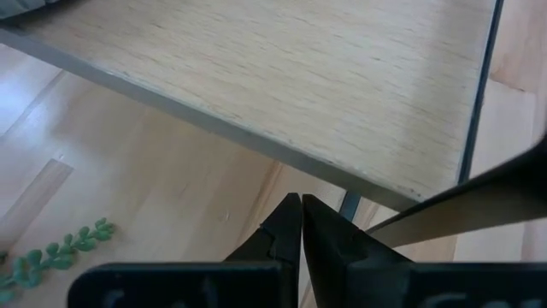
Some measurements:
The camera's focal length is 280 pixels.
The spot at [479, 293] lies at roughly 4 centimetres from the camera.
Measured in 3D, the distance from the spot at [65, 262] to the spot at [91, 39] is 17 centimetres.
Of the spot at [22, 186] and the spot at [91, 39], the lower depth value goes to the spot at [91, 39].
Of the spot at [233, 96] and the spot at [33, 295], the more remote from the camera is the spot at [33, 295].
